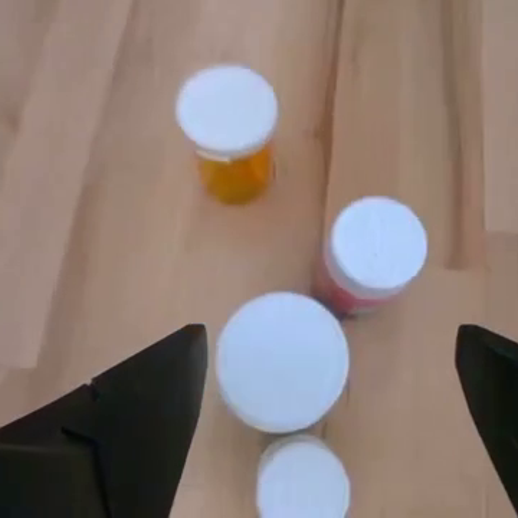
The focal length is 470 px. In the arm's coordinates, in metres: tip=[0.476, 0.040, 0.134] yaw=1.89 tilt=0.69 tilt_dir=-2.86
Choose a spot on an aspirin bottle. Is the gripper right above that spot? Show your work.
Aspirin bottle: pixel (279, 361)
Going straight down, the gripper lands at: (322, 363)
Error right in the image ≈ -0.014 m
Error up in the image ≈ 0.000 m
Image right, in the arm's axes = (cos(yaw), sin(yaw)) = (cos(1.89), sin(1.89)) = (-0.314, 0.949)
Image up, in the arm's axes = (-sin(yaw), cos(yaw)) = (-0.949, -0.314)
Move = error right × image right + error up × image up = -0.014 × (-0.314, 0.949) + 0.000 × (-0.949, -0.314) = (0.004, -0.013) m
New position = tip + move = (0.476, 0.040) + (0.004, -0.013) = (0.480, 0.027) m
Length of the move = √(0.004² + (-0.013)²) = 0.014 m
Lined up (within 0.02 m)? 0.014 < 0.02, so yes
